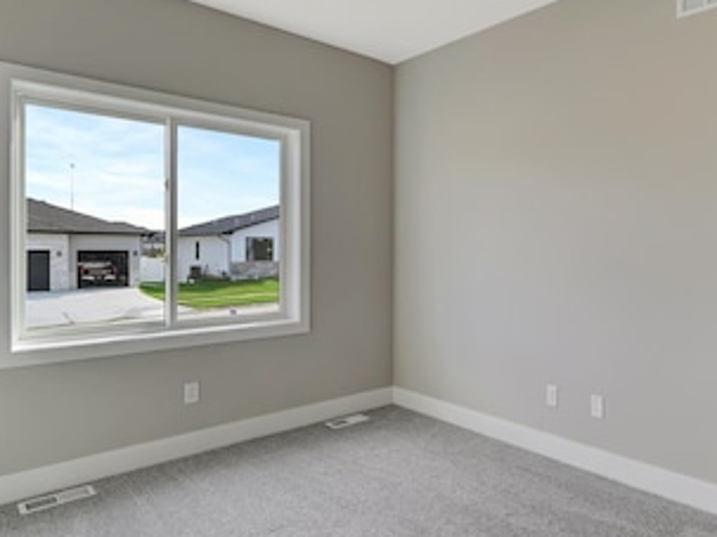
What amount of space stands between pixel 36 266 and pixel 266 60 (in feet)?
6.02

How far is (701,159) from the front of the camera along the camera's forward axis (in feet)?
7.88

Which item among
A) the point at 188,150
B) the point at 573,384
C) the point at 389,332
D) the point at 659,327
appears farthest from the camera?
the point at 389,332

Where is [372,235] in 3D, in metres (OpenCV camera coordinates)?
(0.18, -0.28, 4.54)

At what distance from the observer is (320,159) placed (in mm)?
4258

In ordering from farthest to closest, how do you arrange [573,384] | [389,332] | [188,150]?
[389,332], [188,150], [573,384]

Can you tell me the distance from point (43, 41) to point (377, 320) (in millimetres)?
2701

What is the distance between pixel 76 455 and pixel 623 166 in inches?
133

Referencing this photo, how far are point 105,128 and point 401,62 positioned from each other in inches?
84.8

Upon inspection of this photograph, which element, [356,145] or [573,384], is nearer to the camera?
[573,384]

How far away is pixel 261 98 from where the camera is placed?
3.98m

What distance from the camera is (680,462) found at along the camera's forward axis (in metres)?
2.56

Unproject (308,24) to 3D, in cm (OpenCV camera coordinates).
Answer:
(-28, -167, 388)

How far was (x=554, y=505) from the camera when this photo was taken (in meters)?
2.68

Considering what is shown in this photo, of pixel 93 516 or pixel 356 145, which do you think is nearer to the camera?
pixel 93 516

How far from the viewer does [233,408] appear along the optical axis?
3987mm

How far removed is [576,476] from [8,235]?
3.24 meters

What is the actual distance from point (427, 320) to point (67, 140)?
251 cm

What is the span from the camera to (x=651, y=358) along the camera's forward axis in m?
2.69

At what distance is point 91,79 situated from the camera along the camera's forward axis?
11.3 ft

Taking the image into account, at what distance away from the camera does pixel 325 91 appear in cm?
424

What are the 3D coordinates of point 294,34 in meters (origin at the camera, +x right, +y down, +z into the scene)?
(-0.39, -1.68, 4.07)
